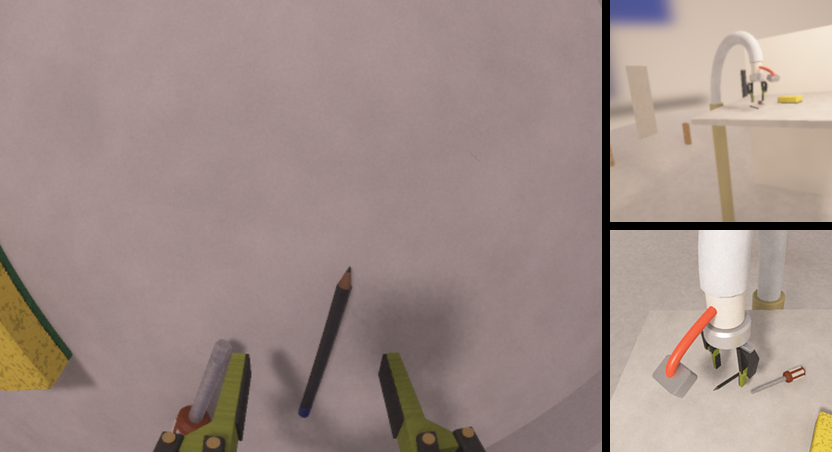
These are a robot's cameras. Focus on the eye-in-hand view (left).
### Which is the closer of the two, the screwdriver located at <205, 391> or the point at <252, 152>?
The point at <252, 152>.

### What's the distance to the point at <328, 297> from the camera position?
Roughly 0.163 m.

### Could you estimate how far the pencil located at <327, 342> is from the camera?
Roughly 0.165 m.

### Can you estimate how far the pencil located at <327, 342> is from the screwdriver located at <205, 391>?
Roughly 0.075 m.

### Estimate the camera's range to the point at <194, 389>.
Roughly 0.191 m.

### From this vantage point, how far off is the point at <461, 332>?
Roughly 0.176 m.

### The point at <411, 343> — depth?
Roughly 0.177 m.

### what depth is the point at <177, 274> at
Roughly 0.156 m.

